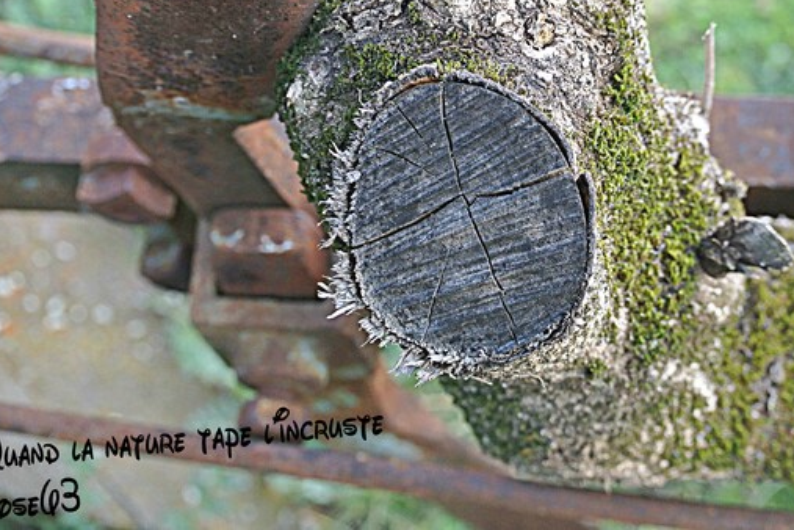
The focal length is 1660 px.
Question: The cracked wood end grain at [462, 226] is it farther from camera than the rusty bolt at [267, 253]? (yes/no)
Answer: No.

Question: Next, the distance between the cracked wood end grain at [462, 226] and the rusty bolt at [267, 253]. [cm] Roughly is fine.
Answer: Roughly 20 centimeters.

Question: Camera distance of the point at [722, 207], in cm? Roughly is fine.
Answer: Roughly 49 centimeters.

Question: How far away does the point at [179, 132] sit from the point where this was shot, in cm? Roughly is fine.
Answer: Roughly 53 centimeters.

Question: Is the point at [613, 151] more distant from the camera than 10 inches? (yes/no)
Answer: Yes.

